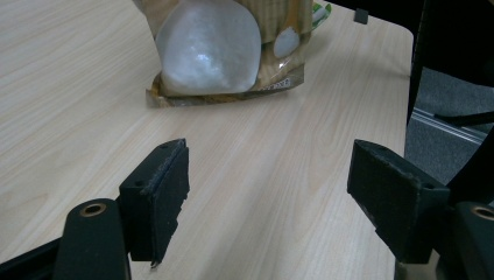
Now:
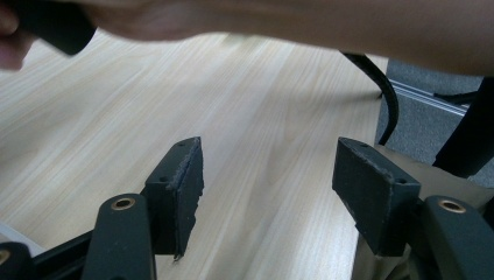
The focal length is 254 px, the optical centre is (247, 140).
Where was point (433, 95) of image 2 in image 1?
[434, 115]
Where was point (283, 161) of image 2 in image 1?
[309, 213]
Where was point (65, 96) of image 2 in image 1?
[78, 131]
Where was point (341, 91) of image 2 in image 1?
[364, 133]
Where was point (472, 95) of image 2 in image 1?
[473, 117]
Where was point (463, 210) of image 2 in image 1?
on the gripper
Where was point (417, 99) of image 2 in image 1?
[418, 119]
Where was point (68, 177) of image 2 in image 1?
hidden
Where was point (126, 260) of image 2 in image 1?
on the gripper
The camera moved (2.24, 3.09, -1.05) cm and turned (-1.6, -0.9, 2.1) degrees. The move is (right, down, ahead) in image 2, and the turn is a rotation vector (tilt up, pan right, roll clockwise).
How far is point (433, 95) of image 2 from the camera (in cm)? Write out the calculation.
Match in image 1: (434, 115)
Lens distortion: small
With the camera's turn undone = (434, 115) rotated by (1.6, 0.9, -2.1) degrees = (440, 100)
Disparity in x = 440 − 433 = 7 px, too small to triangulate
Estimated depth ≈ 124.4 cm
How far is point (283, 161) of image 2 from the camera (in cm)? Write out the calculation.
Match in image 1: (309, 213)
Lens distortion: small
With the camera's turn undone = (309, 213) rotated by (1.6, 0.9, -2.1) degrees = (315, 203)
Disparity in y = 203 − 161 = 42 px
Pixels from centre = 203 − 140 = 63 px
Depth = (focal length × move down − pixels from centre × move ahead) / disparity = (254 × 3.09 − 63 × (-1.05)) / 42 = (784.86 − (-66.15)) / 42 = 851.01 / 42 = 20.3 cm
